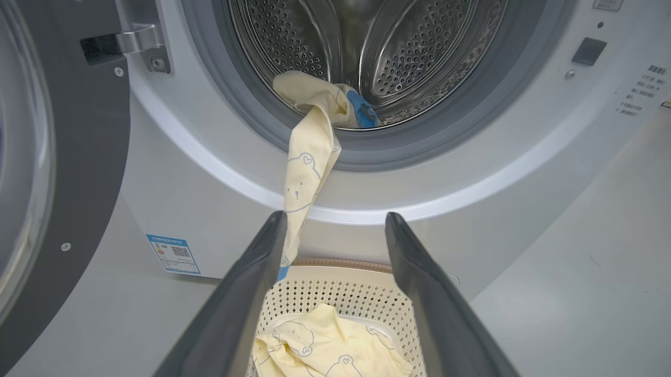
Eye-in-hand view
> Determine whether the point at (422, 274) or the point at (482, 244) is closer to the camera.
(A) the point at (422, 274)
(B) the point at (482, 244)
(A)
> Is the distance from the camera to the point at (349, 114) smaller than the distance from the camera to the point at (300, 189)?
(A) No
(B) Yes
(A)
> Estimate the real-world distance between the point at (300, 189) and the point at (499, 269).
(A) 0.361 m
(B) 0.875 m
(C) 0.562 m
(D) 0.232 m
(A)
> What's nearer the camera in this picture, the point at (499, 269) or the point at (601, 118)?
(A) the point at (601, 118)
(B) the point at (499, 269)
(A)
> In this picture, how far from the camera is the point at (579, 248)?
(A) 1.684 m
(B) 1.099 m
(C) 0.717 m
(C)
